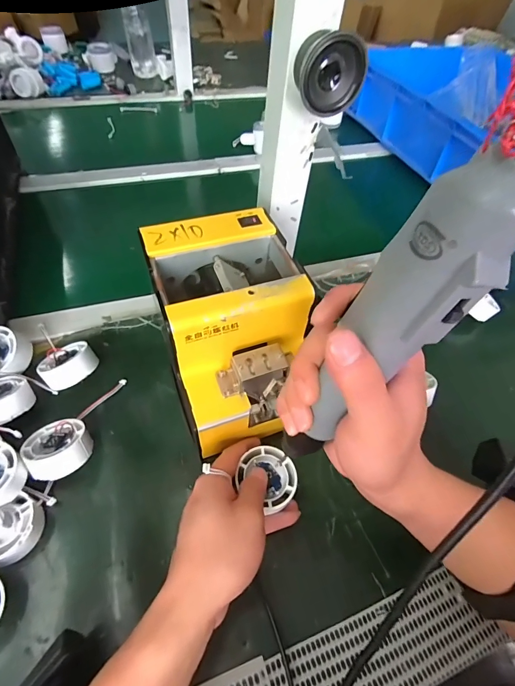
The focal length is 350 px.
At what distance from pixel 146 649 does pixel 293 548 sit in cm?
14.0

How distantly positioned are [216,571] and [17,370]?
0.962ft

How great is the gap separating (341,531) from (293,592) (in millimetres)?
65

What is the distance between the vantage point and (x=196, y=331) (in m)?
0.272

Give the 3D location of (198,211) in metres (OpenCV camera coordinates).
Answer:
(-0.184, -0.407, 1.087)

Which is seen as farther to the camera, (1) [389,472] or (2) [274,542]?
(2) [274,542]

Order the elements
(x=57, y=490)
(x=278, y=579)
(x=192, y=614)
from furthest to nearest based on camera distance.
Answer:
(x=57, y=490) > (x=278, y=579) > (x=192, y=614)

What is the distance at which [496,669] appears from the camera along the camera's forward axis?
418 mm

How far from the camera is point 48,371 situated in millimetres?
355

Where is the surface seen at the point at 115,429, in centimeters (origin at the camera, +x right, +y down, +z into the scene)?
(-14.2, 8.6, 35.1)

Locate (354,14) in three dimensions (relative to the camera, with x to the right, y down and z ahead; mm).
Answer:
(582, -1970, 2105)

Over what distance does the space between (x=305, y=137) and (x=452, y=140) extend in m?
0.443

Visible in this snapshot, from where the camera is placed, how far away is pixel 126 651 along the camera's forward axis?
199 millimetres

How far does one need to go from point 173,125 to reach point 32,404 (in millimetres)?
964

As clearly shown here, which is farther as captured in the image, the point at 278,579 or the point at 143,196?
the point at 143,196

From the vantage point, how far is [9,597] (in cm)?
27.0

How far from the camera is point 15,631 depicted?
0.261 metres

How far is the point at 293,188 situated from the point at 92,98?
75.0 centimetres

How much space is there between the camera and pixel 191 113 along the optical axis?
0.885 m

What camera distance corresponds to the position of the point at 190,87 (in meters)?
0.853

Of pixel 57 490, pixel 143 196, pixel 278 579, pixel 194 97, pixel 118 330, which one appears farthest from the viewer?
pixel 143 196

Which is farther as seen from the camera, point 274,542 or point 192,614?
point 274,542

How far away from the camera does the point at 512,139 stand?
110 mm
